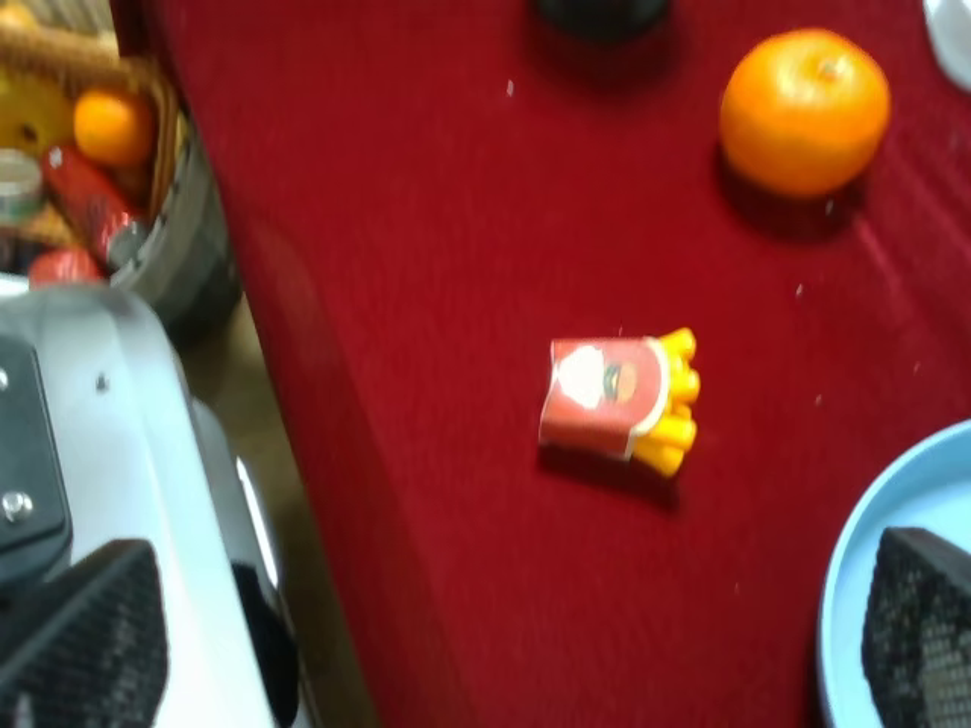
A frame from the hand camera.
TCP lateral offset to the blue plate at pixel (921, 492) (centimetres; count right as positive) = 17.7
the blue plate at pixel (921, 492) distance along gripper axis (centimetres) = 22.0
